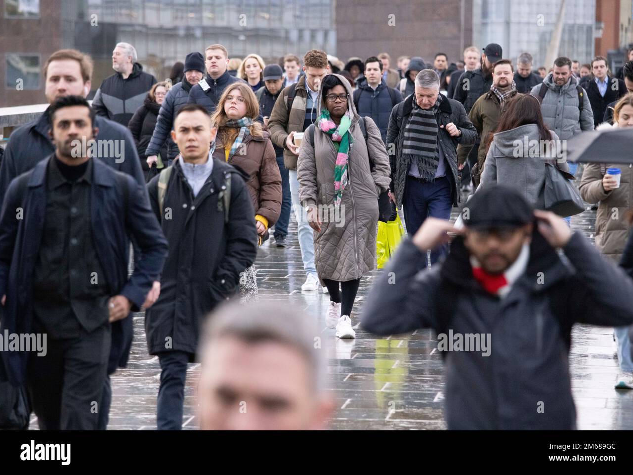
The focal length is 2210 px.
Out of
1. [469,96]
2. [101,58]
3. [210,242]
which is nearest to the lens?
[210,242]

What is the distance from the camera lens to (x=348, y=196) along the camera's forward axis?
18.2m

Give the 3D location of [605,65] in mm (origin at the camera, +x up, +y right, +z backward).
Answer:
(2936, 4937, -37622)

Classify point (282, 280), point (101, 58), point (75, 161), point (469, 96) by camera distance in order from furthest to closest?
point (101, 58), point (469, 96), point (282, 280), point (75, 161)

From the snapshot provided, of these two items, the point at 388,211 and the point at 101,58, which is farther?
the point at 101,58

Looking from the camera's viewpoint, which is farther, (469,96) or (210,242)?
(469,96)

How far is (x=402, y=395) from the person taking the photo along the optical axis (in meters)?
14.7

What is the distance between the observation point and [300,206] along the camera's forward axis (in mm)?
23609

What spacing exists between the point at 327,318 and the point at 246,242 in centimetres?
742

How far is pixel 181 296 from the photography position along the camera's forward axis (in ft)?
39.5

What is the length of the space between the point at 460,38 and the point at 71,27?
12652 mm

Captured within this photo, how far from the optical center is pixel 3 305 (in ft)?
33.9

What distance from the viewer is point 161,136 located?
20.8 m

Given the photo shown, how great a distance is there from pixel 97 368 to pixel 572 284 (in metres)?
3.18

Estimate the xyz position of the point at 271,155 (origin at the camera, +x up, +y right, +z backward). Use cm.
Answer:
(61, -34, -1639)

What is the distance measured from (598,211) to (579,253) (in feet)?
26.5

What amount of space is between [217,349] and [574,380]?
11.6 metres

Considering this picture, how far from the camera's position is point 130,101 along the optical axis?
2619cm

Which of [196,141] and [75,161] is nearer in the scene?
[75,161]

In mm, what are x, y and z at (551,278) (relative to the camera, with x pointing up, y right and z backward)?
(-141, 816, -7660)

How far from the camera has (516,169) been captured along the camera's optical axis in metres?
17.4

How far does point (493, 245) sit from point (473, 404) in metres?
0.56

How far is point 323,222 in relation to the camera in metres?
18.4
